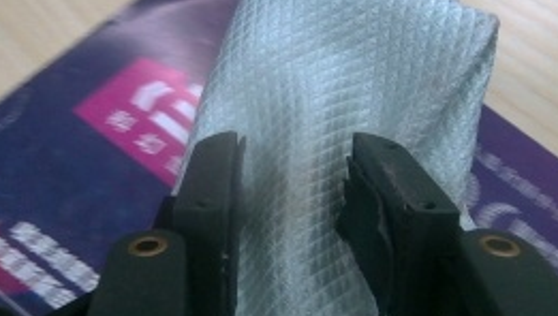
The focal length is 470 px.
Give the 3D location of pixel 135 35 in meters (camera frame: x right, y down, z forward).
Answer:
(-0.041, -0.035, 0.128)

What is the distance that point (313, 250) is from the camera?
9.5 cm

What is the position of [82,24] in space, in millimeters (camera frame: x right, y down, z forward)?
(-63, -43, 144)

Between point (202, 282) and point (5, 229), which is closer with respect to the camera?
point (202, 282)

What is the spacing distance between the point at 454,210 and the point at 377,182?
0.01 m

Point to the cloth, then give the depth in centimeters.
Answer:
(353,67), 11.5 centimeters

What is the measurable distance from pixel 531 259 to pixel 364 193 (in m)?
0.03

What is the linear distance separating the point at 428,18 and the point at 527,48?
0.06 m

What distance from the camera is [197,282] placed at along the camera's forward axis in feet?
0.23

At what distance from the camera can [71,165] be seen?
0.11 meters

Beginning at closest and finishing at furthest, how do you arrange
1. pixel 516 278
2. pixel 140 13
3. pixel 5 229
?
pixel 516 278 → pixel 5 229 → pixel 140 13

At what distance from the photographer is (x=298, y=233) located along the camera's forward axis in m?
0.10

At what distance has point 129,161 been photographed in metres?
0.12

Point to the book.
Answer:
(67, 150)

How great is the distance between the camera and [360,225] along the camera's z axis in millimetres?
90

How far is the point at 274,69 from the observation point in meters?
0.11

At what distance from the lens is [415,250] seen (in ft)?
0.24

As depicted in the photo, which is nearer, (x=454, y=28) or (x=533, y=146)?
(x=454, y=28)

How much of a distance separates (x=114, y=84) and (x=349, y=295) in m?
0.08
